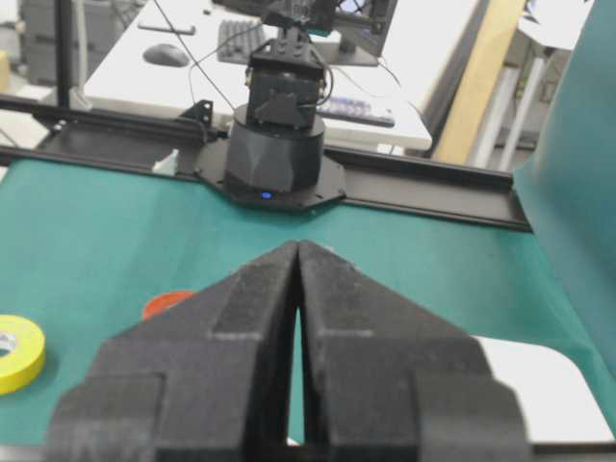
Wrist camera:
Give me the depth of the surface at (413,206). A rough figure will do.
83 centimetres
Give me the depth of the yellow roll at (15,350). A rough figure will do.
48 centimetres
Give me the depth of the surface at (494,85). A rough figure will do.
191 centimetres
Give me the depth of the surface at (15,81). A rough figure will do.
262 centimetres
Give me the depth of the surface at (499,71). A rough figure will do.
190 centimetres
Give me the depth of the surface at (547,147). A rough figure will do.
83 centimetres
